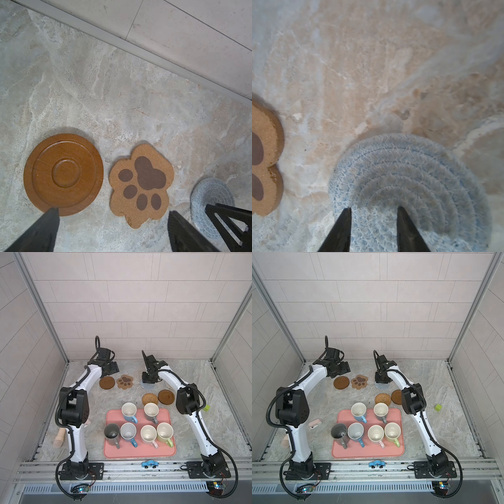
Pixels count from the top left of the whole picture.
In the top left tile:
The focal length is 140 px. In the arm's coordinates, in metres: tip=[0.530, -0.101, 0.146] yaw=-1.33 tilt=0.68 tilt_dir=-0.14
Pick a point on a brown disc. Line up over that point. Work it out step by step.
Brown disc: pixel (63, 174)
Spot straight below the gripper: (91, 180)
Gap right in the image: about -0.041 m
Gap up in the image: about 0.009 m
Image right, in the arm's axes = (cos(yaw), sin(yaw)) = (cos(-1.33), sin(-1.33)) = (0.238, -0.971)
Image up, in the arm's axes = (-sin(yaw), cos(yaw)) = (0.971, 0.238)
Move = gap right * image right + gap up * image up = -0.041 * (0.238, -0.971) + 0.009 * (0.971, 0.238) = (-0.001, 0.042) m
Target = tip + move = (0.530, -0.101) + (-0.001, 0.042) = (0.529, -0.059) m
Length of the move = sqrt((-0.001)^2 + 0.042^2) = 0.042 m
Lined up already (within 0.02 m)? 0.042 >= 0.02, so no
